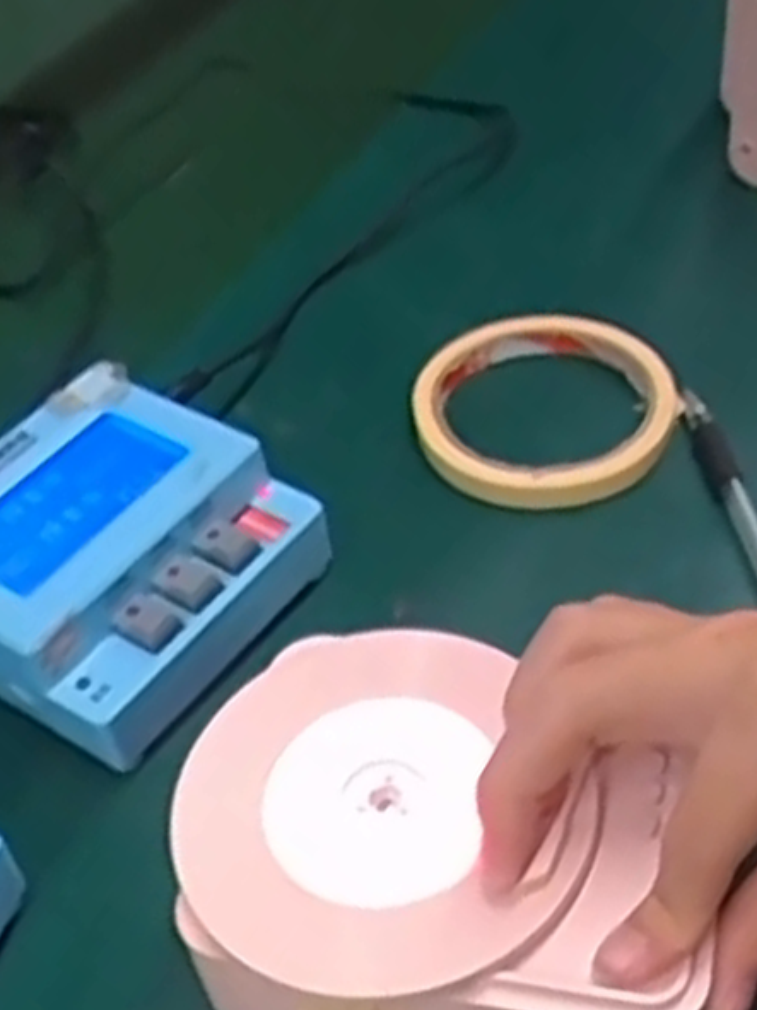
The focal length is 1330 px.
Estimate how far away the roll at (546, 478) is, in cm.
47.9
